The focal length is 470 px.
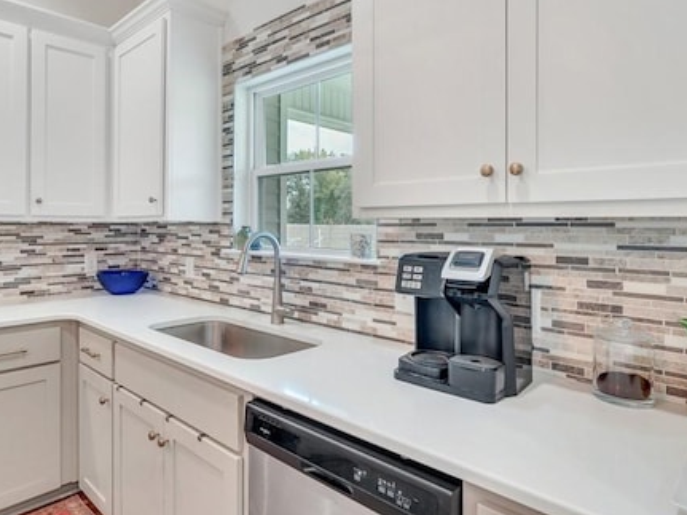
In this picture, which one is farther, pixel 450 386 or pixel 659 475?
pixel 450 386

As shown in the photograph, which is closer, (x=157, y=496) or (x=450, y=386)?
(x=450, y=386)

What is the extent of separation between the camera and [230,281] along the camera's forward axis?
2.27 m

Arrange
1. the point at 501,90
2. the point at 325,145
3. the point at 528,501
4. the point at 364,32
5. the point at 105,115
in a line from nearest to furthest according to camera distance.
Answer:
the point at 528,501
the point at 501,90
the point at 364,32
the point at 325,145
the point at 105,115

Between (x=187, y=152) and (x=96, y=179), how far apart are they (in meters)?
0.63

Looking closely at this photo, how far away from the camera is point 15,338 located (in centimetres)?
191

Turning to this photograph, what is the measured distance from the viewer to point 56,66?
86.9 inches

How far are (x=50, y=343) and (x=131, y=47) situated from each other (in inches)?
59.1

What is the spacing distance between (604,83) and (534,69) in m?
0.14

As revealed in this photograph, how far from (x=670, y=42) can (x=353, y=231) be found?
1.16 m

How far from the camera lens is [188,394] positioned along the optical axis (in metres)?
1.44

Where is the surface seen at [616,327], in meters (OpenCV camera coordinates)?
(0.65, 0.16, 1.22)

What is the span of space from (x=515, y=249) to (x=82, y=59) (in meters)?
2.29

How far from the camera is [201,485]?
1.41 meters

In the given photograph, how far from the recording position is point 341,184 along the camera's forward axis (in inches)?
77.1

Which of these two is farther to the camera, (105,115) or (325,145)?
(105,115)

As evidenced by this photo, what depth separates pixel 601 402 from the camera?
117cm

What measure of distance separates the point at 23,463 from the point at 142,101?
173cm

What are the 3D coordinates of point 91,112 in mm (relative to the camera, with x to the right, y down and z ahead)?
(-1342, -773, 2356)

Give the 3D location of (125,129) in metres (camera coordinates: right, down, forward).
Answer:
(-1.14, -0.67, 2.33)

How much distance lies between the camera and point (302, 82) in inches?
80.3

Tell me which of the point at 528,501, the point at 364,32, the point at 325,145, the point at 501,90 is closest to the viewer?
the point at 528,501

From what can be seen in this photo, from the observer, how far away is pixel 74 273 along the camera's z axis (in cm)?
260
